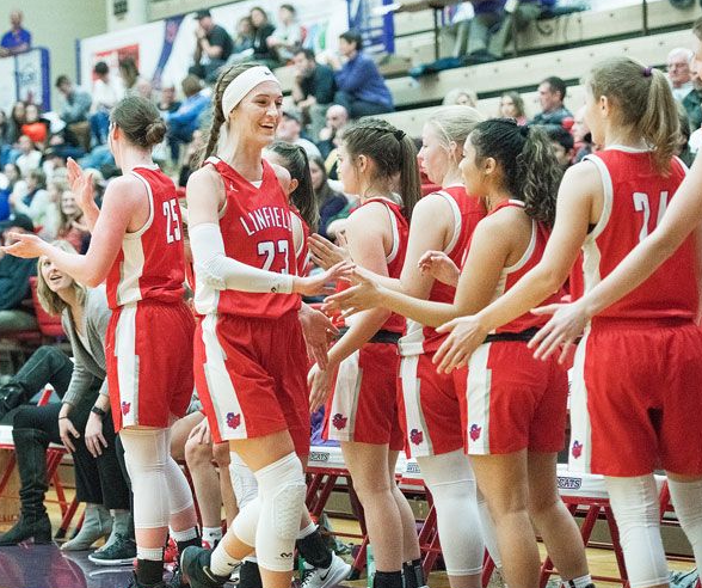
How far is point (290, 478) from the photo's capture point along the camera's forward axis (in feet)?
12.3

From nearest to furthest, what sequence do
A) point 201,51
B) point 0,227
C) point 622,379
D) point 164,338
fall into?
point 622,379 → point 164,338 → point 0,227 → point 201,51

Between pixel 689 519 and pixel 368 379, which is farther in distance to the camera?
pixel 368 379

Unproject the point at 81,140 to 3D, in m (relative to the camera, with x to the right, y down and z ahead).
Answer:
(-3.36, -1.91, 15.53)

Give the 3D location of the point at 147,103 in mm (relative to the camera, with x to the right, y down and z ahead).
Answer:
(-771, -721, 4711)

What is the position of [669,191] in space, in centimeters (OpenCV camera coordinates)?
(84, -27, 328)

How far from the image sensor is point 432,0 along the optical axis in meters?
12.5

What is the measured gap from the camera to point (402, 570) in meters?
4.29

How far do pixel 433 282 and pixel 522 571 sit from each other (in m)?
0.98

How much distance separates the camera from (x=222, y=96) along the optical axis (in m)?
4.01

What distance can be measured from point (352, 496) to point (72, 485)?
3.11m

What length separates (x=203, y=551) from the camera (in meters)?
4.00

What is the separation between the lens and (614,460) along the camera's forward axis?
10.3 feet

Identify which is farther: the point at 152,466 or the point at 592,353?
the point at 152,466

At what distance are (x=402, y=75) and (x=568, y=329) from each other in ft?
36.3

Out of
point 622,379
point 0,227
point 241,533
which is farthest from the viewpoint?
point 0,227

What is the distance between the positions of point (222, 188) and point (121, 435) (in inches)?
51.1

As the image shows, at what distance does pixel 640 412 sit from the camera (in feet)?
10.3

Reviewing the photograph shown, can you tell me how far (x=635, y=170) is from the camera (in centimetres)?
323

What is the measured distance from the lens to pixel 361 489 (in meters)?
4.25

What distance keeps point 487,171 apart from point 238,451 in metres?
1.14

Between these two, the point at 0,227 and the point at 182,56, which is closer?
the point at 0,227

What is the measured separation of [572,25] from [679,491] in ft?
30.2
